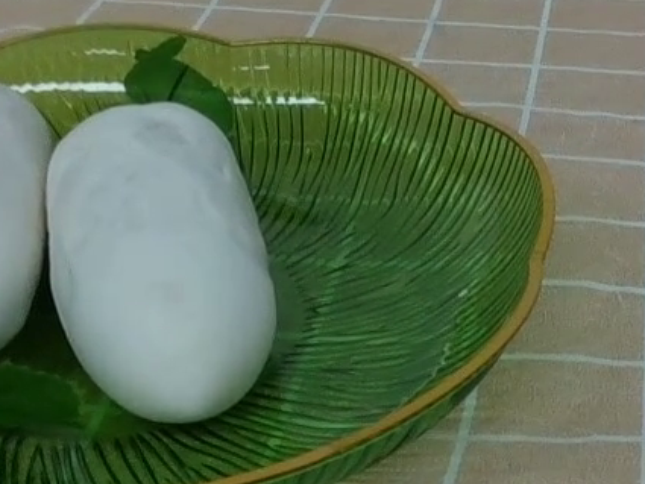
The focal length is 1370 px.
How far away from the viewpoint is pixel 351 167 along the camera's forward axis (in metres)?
0.442

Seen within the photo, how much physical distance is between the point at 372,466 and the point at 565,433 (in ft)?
0.166

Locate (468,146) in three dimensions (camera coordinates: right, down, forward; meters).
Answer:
(0.044, -0.029, 0.413)

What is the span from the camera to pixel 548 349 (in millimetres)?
376

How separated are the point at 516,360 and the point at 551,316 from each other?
2.6cm

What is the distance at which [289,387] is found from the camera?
36.7cm

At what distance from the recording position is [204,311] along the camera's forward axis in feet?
1.085

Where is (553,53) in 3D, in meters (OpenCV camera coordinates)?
(0.092, -0.075, 0.546)

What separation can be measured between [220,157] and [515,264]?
83 millimetres

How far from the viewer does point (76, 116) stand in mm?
466

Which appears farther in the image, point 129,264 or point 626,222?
point 626,222

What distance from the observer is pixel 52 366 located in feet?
1.204

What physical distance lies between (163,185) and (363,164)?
10.7 centimetres

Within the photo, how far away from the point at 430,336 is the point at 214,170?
2.88 inches

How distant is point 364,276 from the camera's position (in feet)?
1.328

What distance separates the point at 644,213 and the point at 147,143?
16.6cm

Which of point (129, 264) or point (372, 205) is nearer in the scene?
point (129, 264)

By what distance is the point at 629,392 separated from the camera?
0.359m

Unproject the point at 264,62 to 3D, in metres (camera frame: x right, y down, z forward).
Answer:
(-0.019, -0.059, 0.459)

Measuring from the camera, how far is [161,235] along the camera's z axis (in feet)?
1.109
